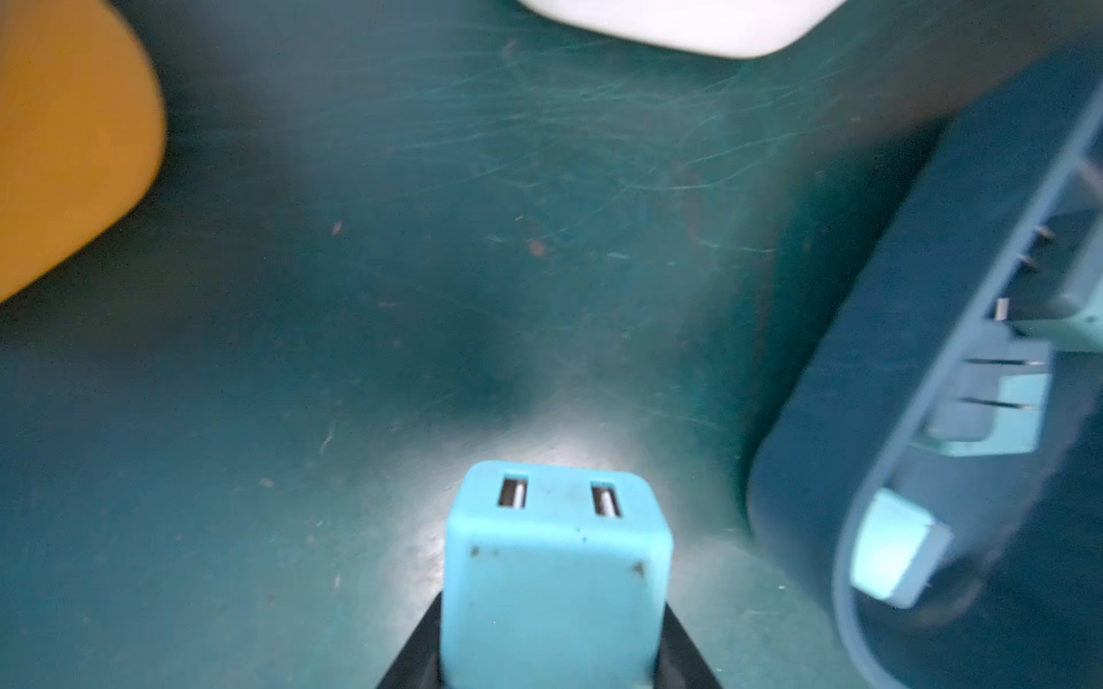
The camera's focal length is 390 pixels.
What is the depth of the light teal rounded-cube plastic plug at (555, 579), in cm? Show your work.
Actual span ≈ 4.3 cm
Edge pixels: (445, 573), (667, 586)
Span in pixels = √((667 − 445)² + (586 − 573)²) = 222 px
Distance from the camera = focal length × actual span / span in pixels = 390 × 4.3 / 222 = 7.6 cm
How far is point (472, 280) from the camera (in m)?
0.156
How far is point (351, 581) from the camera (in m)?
0.166
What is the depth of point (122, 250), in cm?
14.1
